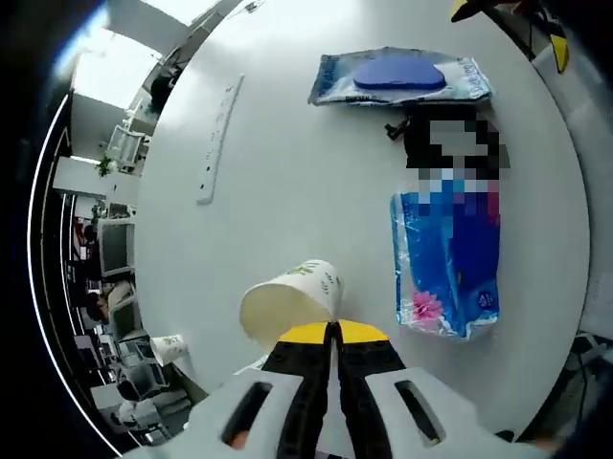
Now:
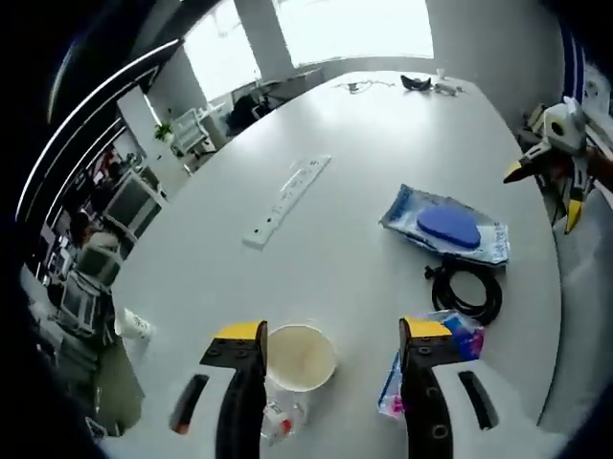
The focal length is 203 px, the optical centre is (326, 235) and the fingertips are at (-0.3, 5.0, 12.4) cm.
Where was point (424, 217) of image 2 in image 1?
[362, 75]
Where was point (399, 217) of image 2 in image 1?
[331, 88]
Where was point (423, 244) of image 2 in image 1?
[371, 102]
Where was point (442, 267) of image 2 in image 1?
[406, 120]
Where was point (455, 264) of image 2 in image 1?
[422, 113]
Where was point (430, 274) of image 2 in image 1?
[395, 133]
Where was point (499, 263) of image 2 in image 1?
[480, 98]
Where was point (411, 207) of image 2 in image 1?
[342, 73]
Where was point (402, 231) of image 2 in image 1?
[339, 99]
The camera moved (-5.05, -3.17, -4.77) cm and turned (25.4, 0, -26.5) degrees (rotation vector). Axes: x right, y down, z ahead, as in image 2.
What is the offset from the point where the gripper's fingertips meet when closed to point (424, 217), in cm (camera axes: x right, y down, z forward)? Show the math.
In image 1: (362, 75)
Lens distortion: too large to triangulate
Estimated depth ≈ 29.3 cm
Right of the camera ≈ 15.5 cm
Down from the camera ≈ -2.9 cm
Offset = (right, down, depth) − fingertips = (15.5, -2.9, 29.3) − (-0.3, 5.0, 12.4) = (15.8, -7.9, 16.9) cm
If I closed now, would that point be between the fingertips? no
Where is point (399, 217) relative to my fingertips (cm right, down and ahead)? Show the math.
In image 1: (331, 88)
Lens distortion: too large to triangulate
Estimated depth ≈ 30.8 cm
Right of the camera ≈ 11.7 cm
Down from the camera ≈ -2.9 cm
Offset = (right, down, depth) − fingertips = (11.7, -2.9, 30.8) − (-0.3, 5.0, 12.4) = (12.0, -7.9, 18.4) cm
If I closed now, would that point be between the fingertips? no
